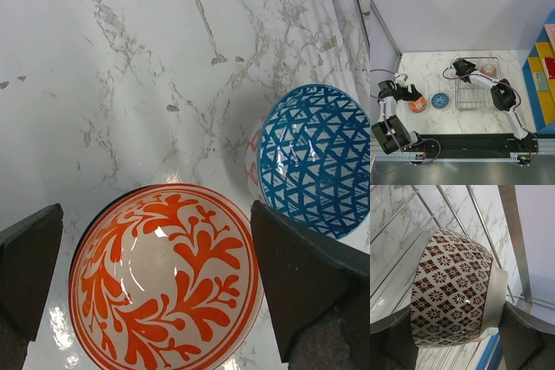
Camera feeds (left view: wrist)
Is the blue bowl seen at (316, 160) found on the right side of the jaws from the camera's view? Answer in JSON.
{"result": true}
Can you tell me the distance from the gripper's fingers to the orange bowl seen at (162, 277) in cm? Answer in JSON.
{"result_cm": 9.5}
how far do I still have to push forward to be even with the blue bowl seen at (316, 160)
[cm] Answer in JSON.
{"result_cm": 11.1}
